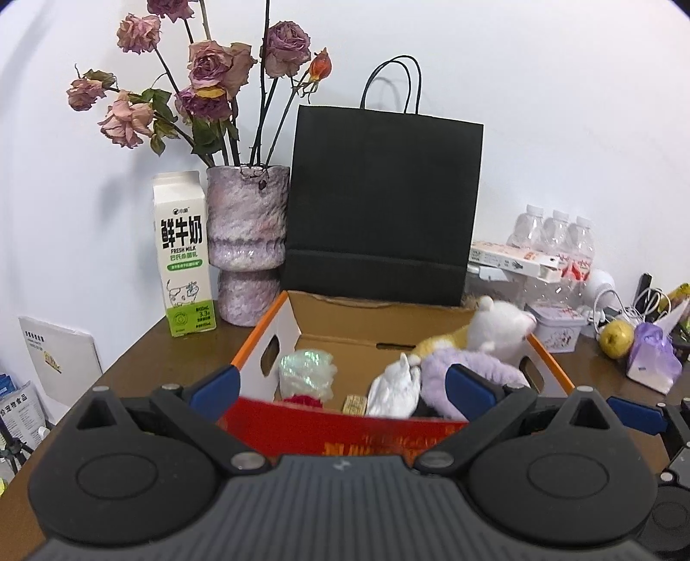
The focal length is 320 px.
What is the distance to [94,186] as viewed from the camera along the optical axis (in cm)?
52.5

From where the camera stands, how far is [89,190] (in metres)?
0.529

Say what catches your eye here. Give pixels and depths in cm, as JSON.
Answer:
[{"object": "white-green milk carton", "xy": [184, 254], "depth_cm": 40.8}]

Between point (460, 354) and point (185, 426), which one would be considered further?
point (460, 354)

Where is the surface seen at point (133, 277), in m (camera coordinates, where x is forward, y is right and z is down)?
(0.594, -0.456, -0.020)

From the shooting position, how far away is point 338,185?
16.32 inches

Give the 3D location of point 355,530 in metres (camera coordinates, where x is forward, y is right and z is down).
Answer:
(0.041, 0.002, 0.039)

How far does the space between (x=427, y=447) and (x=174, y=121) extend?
520 millimetres

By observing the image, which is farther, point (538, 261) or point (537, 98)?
point (537, 98)

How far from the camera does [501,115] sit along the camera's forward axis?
0.460m

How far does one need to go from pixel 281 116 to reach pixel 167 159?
0.777ft

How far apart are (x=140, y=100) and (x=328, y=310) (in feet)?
1.266

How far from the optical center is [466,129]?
36.9 cm

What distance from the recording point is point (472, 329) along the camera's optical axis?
28.0 cm

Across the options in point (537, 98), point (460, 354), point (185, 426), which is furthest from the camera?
point (537, 98)

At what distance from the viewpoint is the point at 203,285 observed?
43.8cm

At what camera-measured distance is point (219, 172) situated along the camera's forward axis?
0.396 meters

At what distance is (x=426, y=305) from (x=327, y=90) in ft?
1.257
